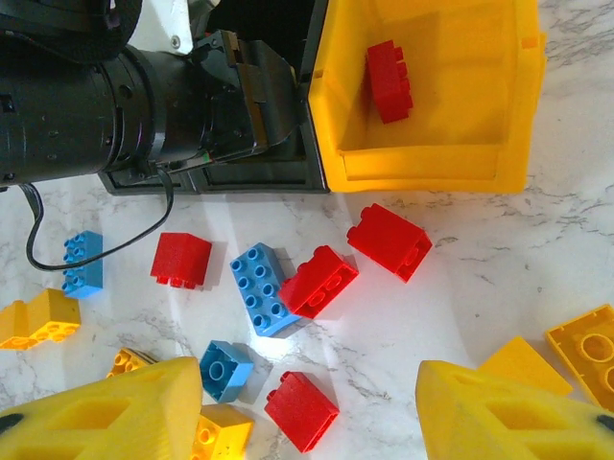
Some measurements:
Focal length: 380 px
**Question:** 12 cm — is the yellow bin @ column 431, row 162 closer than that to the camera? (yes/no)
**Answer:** No.

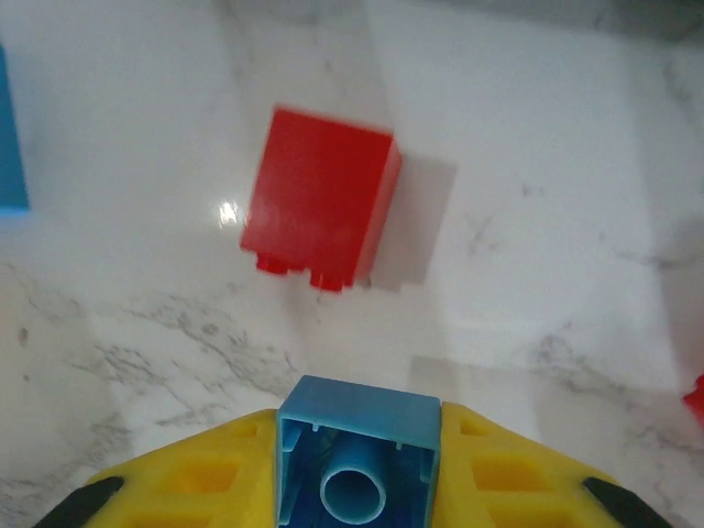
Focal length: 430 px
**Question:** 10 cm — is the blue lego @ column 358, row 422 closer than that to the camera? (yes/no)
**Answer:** Yes.

